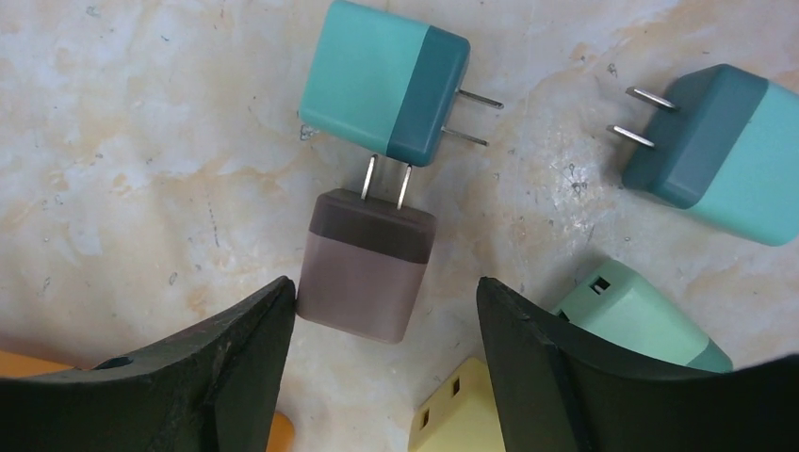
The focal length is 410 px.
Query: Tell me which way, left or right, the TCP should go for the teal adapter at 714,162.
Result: right
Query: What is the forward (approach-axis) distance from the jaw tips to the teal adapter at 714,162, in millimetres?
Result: 8 mm
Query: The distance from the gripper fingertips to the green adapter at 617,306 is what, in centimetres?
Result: 7.6 cm
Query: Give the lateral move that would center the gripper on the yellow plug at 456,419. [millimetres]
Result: right: 23 mm
